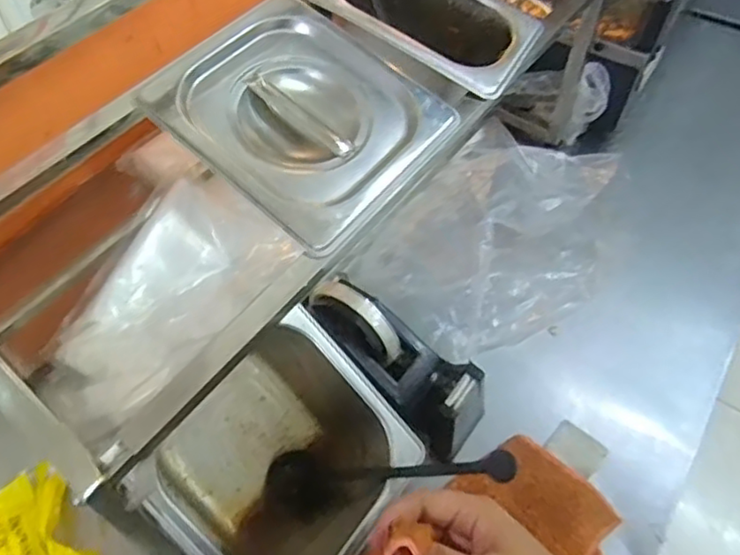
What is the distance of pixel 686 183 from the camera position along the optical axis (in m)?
0.75

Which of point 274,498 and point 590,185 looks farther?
point 590,185

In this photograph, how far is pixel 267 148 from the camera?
432mm

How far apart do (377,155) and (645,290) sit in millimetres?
362

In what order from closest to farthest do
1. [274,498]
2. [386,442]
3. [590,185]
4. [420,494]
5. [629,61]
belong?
1. [420,494]
2. [386,442]
3. [274,498]
4. [590,185]
5. [629,61]

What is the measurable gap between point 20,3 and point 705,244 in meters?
0.71

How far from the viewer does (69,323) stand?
595 mm

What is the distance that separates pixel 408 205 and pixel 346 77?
0.680 feet

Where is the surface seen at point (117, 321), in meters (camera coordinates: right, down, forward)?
(-0.240, 0.038, 0.595)

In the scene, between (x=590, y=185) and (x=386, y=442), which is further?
(x=590, y=185)

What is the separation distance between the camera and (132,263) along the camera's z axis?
614mm

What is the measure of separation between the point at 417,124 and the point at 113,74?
0.40 metres

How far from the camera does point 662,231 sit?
705 mm

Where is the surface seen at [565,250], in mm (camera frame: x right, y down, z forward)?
(198, -33, 679)

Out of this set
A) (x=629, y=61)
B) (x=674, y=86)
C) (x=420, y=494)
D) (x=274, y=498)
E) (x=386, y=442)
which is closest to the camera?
(x=420, y=494)

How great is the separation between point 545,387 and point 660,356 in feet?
0.40

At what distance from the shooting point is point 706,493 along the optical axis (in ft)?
4.80

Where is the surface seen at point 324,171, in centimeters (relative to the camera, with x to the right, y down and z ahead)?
(-3.3, -7.5, 43.0)

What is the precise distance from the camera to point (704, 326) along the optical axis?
2.153ft

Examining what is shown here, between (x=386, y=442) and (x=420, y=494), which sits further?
(x=386, y=442)

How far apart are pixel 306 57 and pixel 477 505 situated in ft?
1.05

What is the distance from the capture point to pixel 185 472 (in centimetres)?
50.8

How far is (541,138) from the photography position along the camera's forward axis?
0.76 meters
